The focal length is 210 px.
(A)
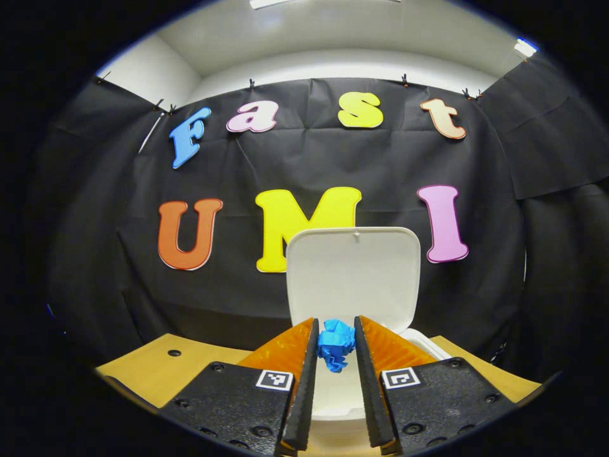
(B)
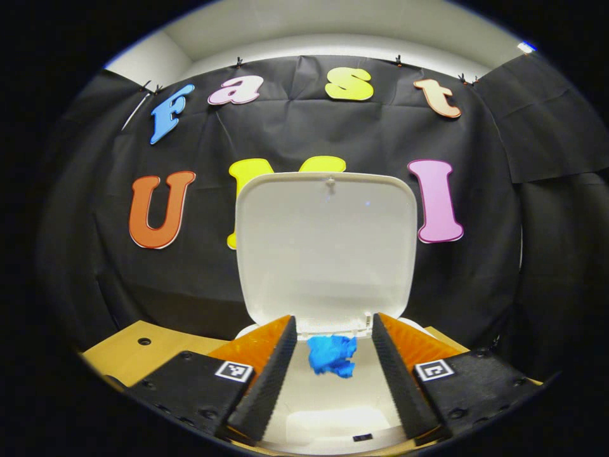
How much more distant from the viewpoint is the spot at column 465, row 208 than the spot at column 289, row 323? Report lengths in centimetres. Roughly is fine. Something like 35 centimetres.
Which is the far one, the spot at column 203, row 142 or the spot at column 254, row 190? That's the spot at column 203, row 142.
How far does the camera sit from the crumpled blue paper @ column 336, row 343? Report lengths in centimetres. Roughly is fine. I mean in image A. Roughly 10 centimetres from the viewpoint.
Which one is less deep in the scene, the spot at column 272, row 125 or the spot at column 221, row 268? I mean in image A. The nearer one is the spot at column 221, row 268.
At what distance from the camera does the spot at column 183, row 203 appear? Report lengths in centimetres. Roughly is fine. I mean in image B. 52 centimetres or so.
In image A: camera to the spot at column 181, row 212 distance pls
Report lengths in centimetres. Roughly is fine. 62 centimetres or so.
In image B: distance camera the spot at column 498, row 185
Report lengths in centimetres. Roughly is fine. About 46 centimetres from the camera.
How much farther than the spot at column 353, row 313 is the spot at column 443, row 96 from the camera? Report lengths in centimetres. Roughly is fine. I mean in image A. 35 centimetres farther.
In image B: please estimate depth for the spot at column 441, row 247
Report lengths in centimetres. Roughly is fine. Close to 49 centimetres.
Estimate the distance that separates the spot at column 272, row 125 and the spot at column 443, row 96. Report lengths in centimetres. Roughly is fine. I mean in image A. About 80 centimetres apart.
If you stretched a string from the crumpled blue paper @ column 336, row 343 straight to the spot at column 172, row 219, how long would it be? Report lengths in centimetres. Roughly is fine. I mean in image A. Somewhere around 72 centimetres.
